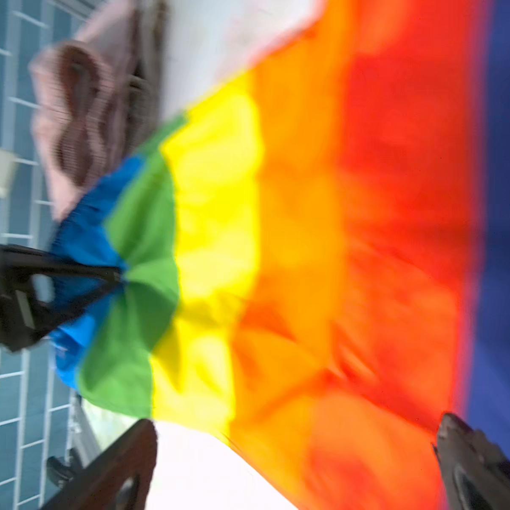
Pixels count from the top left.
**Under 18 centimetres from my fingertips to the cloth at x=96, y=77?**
no

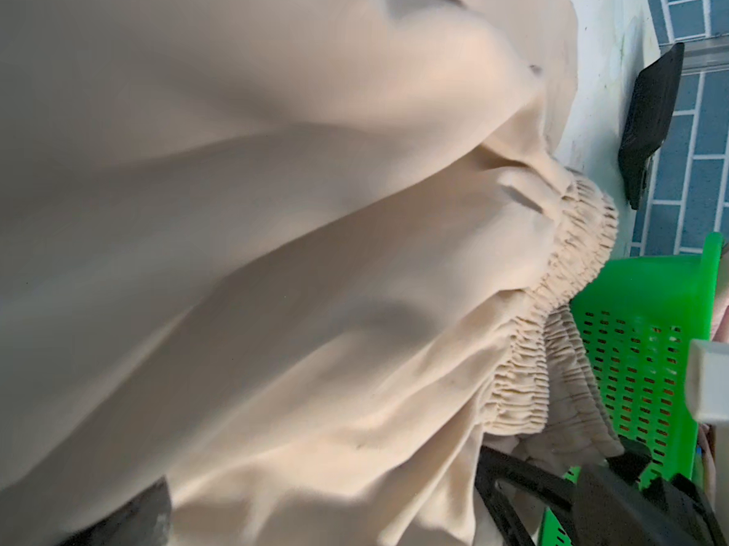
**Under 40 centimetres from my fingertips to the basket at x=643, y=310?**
yes

